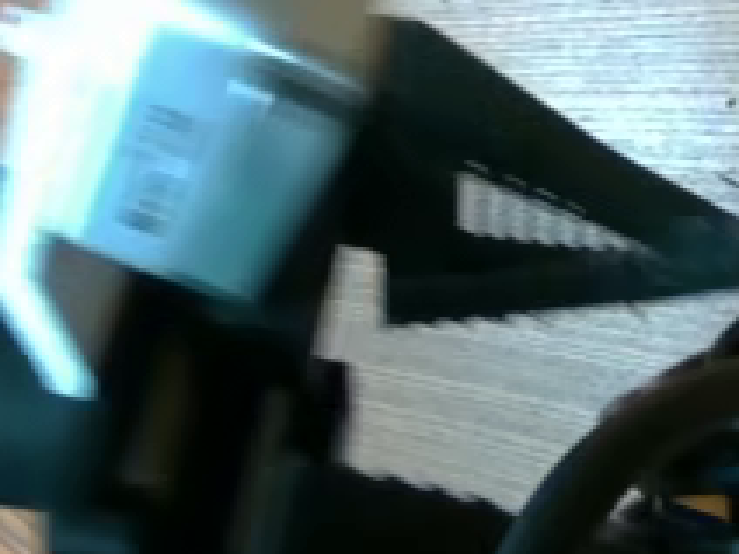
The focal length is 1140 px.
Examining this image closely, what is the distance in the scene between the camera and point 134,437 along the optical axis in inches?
6.29

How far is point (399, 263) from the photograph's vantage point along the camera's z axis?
0.224 meters

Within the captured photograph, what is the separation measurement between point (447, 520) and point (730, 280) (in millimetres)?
88

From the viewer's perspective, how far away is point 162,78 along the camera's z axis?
0.119 metres

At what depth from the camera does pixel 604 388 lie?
326 millimetres

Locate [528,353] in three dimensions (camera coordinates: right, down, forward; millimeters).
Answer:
(50, 24, 347)

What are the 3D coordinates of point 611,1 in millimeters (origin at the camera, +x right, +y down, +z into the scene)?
(73, -82, 334)

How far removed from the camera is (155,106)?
0.402 ft

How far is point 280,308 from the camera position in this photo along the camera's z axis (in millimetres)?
165

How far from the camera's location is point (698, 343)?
30.4 centimetres

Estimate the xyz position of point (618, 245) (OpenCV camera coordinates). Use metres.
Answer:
(0.046, -0.006, 0.205)

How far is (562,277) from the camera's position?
21.6cm

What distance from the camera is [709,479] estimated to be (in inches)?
6.45
